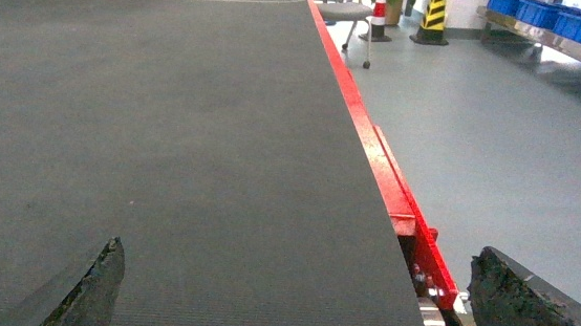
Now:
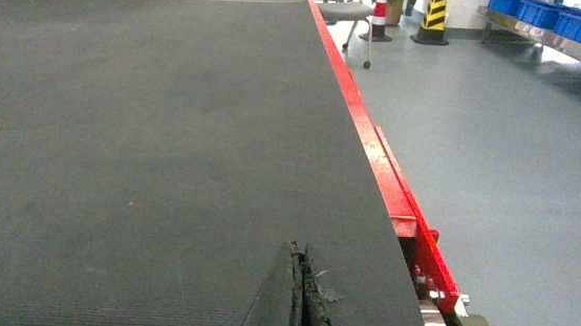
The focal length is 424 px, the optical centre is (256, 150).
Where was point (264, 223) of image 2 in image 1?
[264, 222]
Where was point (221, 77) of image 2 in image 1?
[221, 77]
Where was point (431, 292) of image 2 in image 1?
[430, 290]
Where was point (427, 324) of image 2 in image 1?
[426, 321]
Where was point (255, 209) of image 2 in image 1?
[255, 208]
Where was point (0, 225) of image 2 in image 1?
[1, 225]
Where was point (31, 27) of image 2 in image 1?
[32, 28]
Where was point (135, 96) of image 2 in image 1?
[135, 97]
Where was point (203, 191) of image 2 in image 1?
[204, 190]
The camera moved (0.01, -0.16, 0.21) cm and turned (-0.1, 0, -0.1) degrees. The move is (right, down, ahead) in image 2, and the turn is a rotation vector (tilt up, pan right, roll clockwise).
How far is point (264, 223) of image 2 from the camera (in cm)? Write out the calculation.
Match in image 1: (264, 222)
Lens distortion: small
With the camera's turn undone = (264, 222) rotated by (0.1, 0, 0.1) degrees = (264, 221)
Parallax in y = 221 - 223 = -2 px, too small to triangulate
Estimated depth ~ 44.5 cm
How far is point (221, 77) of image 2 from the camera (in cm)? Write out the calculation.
Match in image 1: (221, 77)
Lens distortion: small
With the camera's turn undone = (221, 77) rotated by (0.1, 0, 0.1) degrees = (221, 76)
Parallax in y = 76 - 77 = -1 px, too small to triangulate
Estimated depth ~ 83.1 cm
